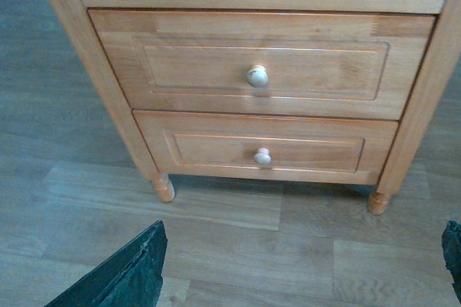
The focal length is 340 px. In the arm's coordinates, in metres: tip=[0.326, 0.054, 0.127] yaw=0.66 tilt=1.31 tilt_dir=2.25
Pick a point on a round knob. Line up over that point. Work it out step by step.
Round knob: at (257, 78)
Going straight down, the gripper lands: below the picture
Offset right in the picture ≈ -0.033 m
Offset up in the picture ≈ 0.282 m
Picture right, in the arm's axes = (cos(yaw), sin(yaw)) = (cos(0.66), sin(0.66)) = (0.790, 0.613)
Picture up, in the arm's axes = (-sin(yaw), cos(yaw)) = (-0.613, 0.790)
Move = offset right · picture right + offset up · picture up = -0.033 · (0.790, 0.613) + 0.282 · (-0.613, 0.790) = (-0.199, 0.203) m
Target = tip + move = (0.326, 0.054) + (-0.199, 0.203) = (0.127, 0.257) m
Length of the move = √((-0.199)² + 0.203²) = 0.284 m
Lined up before the move (within 0.02 m)? 0.284 ≥ 0.02, so no
